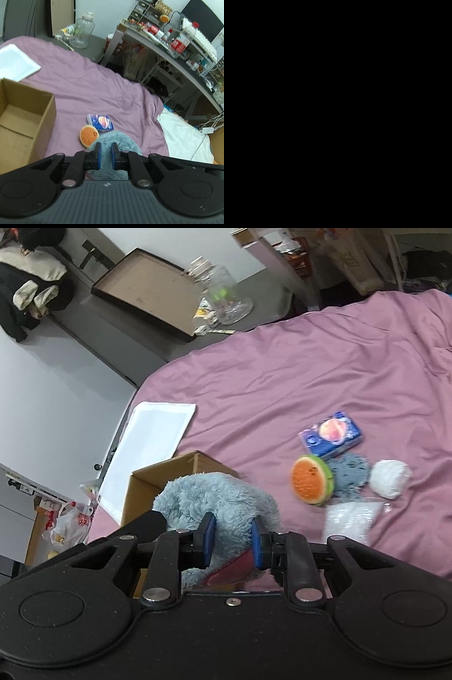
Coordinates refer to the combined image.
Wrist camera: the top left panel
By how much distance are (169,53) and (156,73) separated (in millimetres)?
557

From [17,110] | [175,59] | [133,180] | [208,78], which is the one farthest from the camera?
[208,78]

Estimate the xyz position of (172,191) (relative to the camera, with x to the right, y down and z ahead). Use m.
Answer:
(0.030, 0.038, 0.049)

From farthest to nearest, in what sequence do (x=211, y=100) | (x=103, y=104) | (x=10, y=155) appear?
(x=211, y=100)
(x=103, y=104)
(x=10, y=155)

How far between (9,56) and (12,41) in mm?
143

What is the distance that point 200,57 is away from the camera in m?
0.789

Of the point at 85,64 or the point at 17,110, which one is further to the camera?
the point at 85,64

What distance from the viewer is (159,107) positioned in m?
0.575

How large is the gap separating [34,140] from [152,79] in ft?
3.388

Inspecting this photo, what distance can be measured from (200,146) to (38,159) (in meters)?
0.792

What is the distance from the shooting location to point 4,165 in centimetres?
18.9

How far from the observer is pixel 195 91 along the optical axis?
1.069 m

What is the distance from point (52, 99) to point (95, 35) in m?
0.911

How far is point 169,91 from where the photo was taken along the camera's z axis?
1034mm

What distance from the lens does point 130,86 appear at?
22.92 inches

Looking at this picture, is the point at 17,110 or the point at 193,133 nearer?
the point at 17,110

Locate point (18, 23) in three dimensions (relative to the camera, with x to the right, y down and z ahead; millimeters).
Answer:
(-982, -967, 835)

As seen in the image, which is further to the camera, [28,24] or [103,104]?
[28,24]

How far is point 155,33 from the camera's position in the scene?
61.5cm

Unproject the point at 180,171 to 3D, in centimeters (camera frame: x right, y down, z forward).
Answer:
(4.2, 3.6, 6.4)

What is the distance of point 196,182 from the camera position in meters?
0.051

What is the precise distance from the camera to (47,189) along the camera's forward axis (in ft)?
0.157

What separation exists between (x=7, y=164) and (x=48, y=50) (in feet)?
1.619
